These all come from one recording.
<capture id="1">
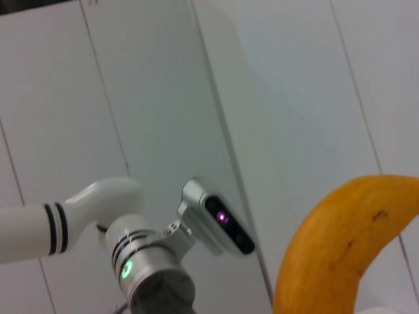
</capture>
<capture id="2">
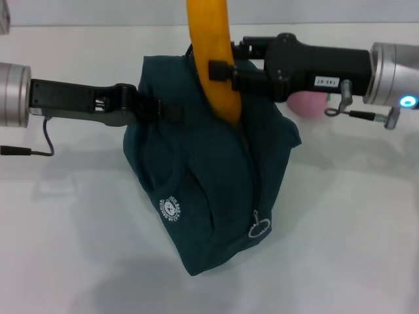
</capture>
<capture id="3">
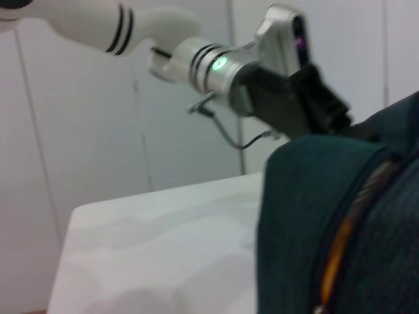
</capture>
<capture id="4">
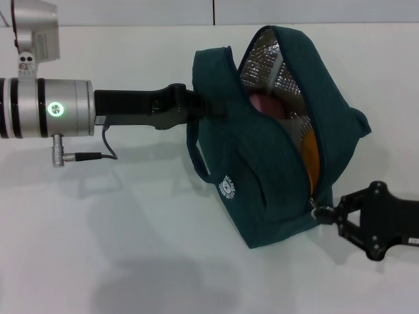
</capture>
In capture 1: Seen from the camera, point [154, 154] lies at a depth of 4 ft.
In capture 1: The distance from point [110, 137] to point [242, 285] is 2 ft.
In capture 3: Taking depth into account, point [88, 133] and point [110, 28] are 4 ft apart.
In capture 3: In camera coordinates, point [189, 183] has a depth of 5 ft.
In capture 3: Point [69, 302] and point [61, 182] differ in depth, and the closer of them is point [69, 302].
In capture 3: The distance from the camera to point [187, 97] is 5 ft.
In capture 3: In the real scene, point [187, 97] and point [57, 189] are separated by 2 ft, point to point.
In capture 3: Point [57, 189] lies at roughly 5 ft from the camera.
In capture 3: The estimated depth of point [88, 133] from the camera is 5 ft.
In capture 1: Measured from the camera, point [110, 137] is 4 ft away.
